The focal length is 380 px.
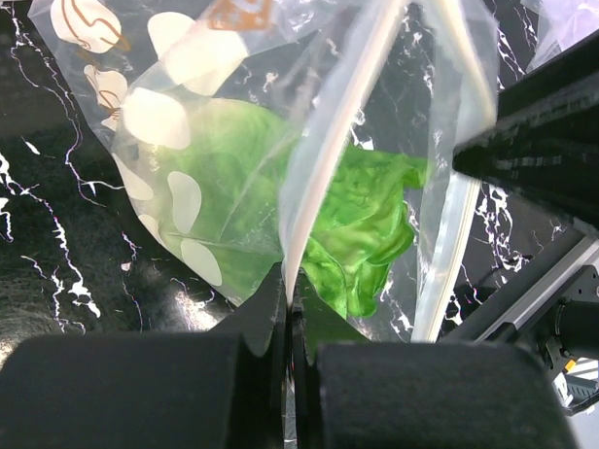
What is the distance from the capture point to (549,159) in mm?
129

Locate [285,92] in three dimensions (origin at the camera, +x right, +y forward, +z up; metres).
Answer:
(-0.012, 0.323, 0.112)

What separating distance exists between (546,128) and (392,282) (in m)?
0.242

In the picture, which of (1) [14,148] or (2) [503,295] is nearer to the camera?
(1) [14,148]

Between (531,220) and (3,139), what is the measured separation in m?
0.518

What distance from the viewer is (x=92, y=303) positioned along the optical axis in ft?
0.798

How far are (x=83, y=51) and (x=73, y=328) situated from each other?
0.188 meters

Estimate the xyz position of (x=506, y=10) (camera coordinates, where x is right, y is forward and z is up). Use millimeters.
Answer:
(267, 487, 277)

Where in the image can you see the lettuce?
(363, 223)

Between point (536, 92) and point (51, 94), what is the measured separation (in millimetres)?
280

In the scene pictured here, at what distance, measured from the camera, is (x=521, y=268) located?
43.9 cm

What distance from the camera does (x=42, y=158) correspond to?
0.790 ft

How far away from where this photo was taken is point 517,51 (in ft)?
1.597

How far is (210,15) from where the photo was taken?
302 mm

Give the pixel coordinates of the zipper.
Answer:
(324, 174)

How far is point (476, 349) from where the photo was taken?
1.29 inches

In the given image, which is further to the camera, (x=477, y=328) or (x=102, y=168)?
(x=477, y=328)

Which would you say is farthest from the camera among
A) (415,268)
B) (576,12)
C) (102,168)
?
(576,12)

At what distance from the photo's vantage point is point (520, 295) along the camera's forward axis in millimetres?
436
